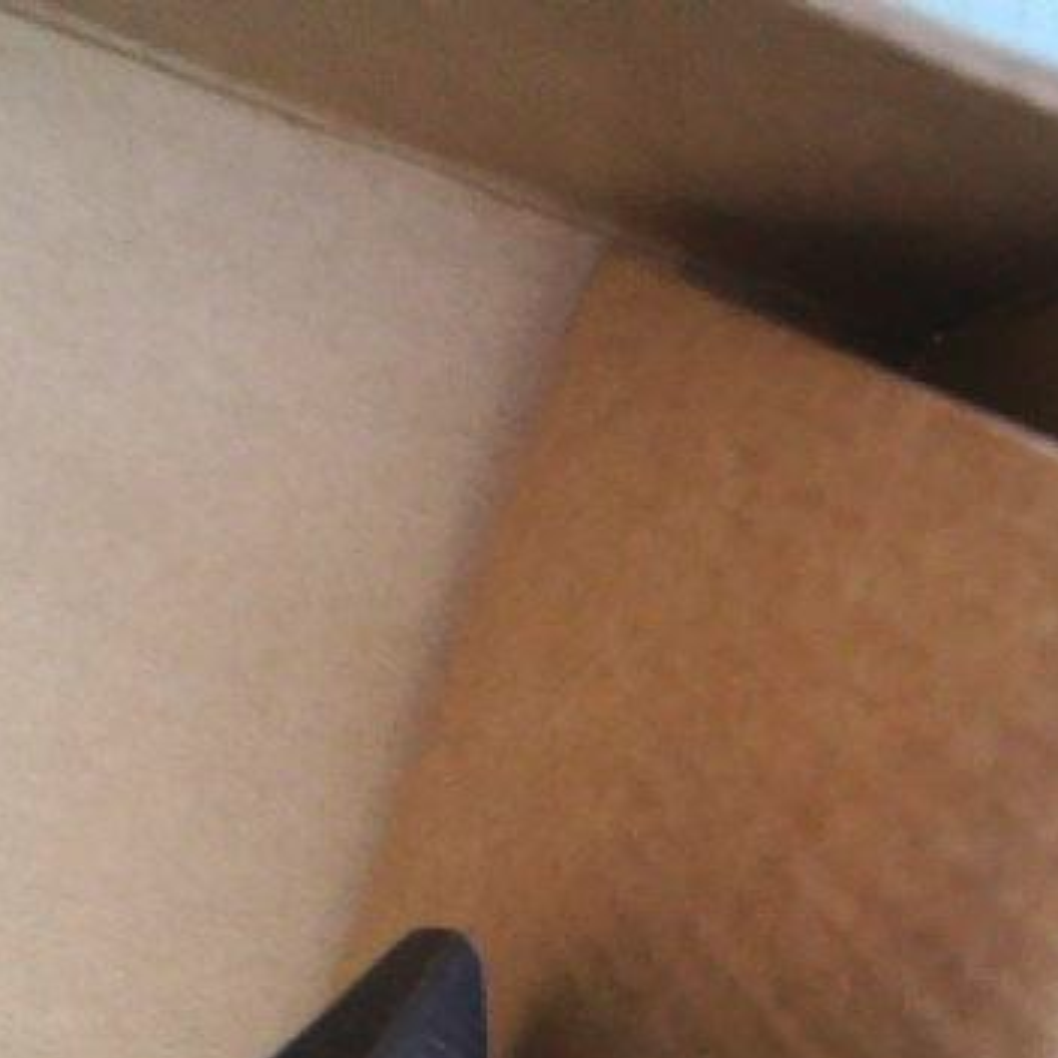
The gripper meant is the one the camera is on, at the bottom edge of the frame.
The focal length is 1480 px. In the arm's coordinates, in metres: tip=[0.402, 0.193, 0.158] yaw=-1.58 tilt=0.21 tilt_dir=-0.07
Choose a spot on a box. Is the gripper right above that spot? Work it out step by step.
Box: at (620, 488)
Where the gripper would land: (770, 1042)
Error right in the picture ≈ -0.015 m
Error up in the picture ≈ 0.044 m
Picture right, in the arm's axes = (cos(yaw), sin(yaw)) = (cos(-1.58), sin(-1.58)) = (-0.009, -1.000)
Picture up, in the arm's axes = (-sin(yaw), cos(yaw)) = (1.000, -0.009)
Move = error right × picture right + error up × picture up = -0.015 × (-0.009, -1.000) + 0.044 × (1.000, -0.009) = (0.044, 0.015) m
Goal = tip + move = (0.402, 0.193) + (0.044, 0.015) = (0.446, 0.208) m
Distance to move = √(0.044² + 0.015²) = 0.046 m
Lined up (within 0.02 m)? 0.046 ≥ 0.02, so no
